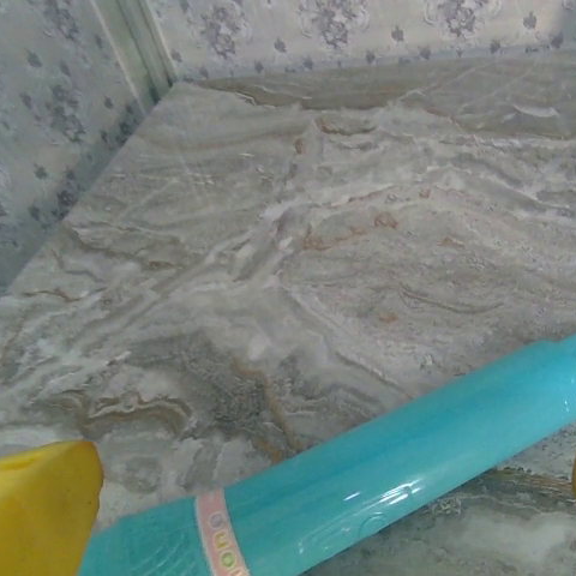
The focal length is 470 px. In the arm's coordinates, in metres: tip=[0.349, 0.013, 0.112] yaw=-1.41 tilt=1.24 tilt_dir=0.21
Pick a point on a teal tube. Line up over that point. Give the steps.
Teal tube: at (418, 444)
Spot straight below the gripper: below the picture
Offset right in the picture ~ 0.021 m
Offset up in the picture ~ 0.033 m
Picture right, in the arm's axes = (cos(yaw), sin(yaw)) = (cos(-1.41), sin(-1.41)) = (0.160, -0.987)
Picture up, in the arm's axes = (-sin(yaw), cos(yaw)) = (0.987, 0.160)
Move = offset right * picture right + offset up * picture up = 0.021 * (0.160, -0.987) + 0.033 * (0.987, 0.160) = (0.036, -0.015) m
New position = tip + move = (0.349, 0.013) + (0.036, -0.015) = (0.385, -0.002) m
Distance to move = sqrt(0.036**2 + (-0.015)**2) = 0.039 m
Lined up already (within 0.02 m)? 0.039 >= 0.02, so no
